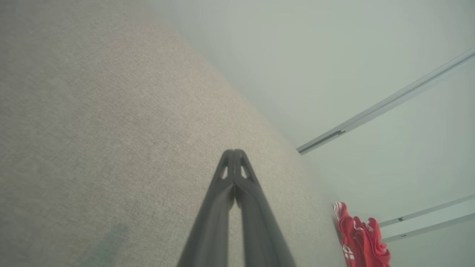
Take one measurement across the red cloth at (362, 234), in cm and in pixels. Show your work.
Physical span ≈ 9.1 cm
Edges: (343, 238), (379, 231)
Apparent span = √((379 − 343)² + (238 − 231)²) = 37 px
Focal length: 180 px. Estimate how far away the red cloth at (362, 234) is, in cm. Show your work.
Depth = focal length × physical span ÷ apparent span = 180 × 9.1 ÷ 37 = 44.3 cm
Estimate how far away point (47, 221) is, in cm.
12.2
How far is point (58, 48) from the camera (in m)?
0.180
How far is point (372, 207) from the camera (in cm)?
124.4
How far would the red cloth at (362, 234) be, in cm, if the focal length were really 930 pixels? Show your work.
Depth = focal length × physical span ÷ apparent span = 930 × 9.1 ÷ 37 = 228.7 cm
